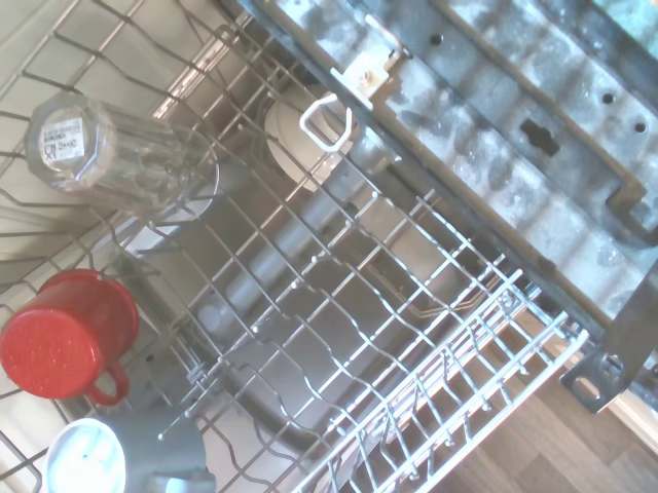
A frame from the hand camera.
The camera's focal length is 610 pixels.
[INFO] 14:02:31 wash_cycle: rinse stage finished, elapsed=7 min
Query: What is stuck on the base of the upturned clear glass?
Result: A white label with dark print
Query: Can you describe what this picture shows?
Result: A look down into a dishwasher's wire rack holding a clear glass and two mugs, with a metal gripper or frame part at the upper right.
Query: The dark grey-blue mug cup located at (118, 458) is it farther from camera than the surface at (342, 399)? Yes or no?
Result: no
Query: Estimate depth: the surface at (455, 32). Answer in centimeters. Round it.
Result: 29
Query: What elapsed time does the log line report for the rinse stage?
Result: The log reports an elapsed time of 7 min.
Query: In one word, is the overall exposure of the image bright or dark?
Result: Bright
